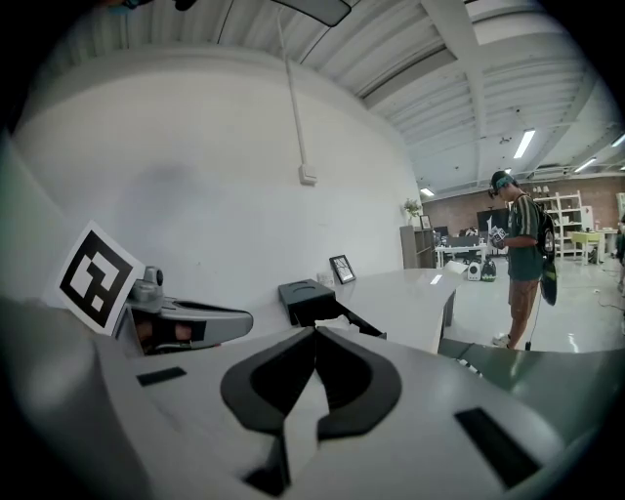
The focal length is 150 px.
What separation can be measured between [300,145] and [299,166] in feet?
0.446

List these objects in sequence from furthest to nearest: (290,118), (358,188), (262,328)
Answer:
(358,188)
(290,118)
(262,328)

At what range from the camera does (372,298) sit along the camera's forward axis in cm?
51.8

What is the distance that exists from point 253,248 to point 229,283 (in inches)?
6.43

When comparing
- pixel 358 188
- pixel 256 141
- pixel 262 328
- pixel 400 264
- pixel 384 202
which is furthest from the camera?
pixel 400 264

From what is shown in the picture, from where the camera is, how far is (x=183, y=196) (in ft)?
1.363

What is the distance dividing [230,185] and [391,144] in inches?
72.76

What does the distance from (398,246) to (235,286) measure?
1321mm

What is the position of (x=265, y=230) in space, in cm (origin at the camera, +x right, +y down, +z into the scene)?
(-20.1, -8.2, 59.3)

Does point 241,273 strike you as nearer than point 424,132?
Yes

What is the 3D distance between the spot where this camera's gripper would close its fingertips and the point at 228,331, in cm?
8.9

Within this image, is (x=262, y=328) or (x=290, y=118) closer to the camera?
(x=262, y=328)

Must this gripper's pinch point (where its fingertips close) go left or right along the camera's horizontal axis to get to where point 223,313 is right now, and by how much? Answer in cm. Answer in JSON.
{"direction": "left", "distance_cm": 9.0}

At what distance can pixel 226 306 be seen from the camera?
0.491 meters

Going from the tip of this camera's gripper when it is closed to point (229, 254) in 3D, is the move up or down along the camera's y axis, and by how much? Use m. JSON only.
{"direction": "up", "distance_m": 0.039}

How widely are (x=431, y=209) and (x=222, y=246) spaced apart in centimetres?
614.9

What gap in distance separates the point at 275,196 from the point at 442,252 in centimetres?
448.1

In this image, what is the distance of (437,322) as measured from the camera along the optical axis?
0.278 meters

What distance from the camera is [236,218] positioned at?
0.530 m

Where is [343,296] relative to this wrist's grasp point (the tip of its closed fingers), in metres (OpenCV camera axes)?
(0.128, 0.133, 0.472)

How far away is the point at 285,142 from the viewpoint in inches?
25.76

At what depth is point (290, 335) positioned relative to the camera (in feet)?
0.302

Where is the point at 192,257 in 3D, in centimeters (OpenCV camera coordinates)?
(-42.7, 2.4, 43.7)

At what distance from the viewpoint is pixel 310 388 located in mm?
186

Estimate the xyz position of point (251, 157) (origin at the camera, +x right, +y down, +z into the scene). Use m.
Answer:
(-0.274, -0.411, 0.560)

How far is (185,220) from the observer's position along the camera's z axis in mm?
422
